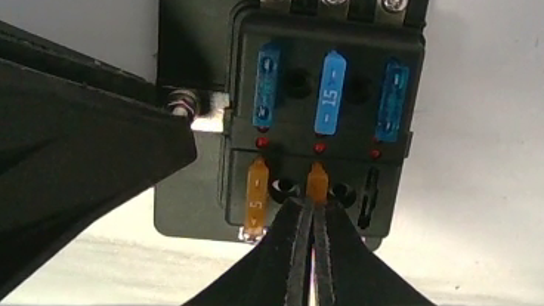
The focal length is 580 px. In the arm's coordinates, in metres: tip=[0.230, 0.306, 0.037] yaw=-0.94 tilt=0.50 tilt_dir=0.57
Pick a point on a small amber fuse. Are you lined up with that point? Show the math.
Small amber fuse: at (317, 181)
Going straight down, the gripper lands at: (301, 194)
Offset right in the image ≈ 0.004 m
Offset up in the image ≈ 0.007 m
Image right, in the arm's axes = (cos(yaw), sin(yaw)) = (cos(-0.94), sin(-0.94)) = (0.590, -0.808)
Image up, in the arm's axes = (-sin(yaw), cos(yaw)) = (0.808, 0.590)
Move = offset right × image right + offset up × image up = 0.004 × (0.590, -0.808) + 0.007 × (0.808, 0.590) = (0.008, 0.001) m
New position = tip + move = (0.230, 0.306) + (0.008, 0.001) = (0.238, 0.307) m
Length of the move = √(0.008² + 0.001²) = 0.008 m
Lined up (within 0.02 m)? 0.008 < 0.02, so yes
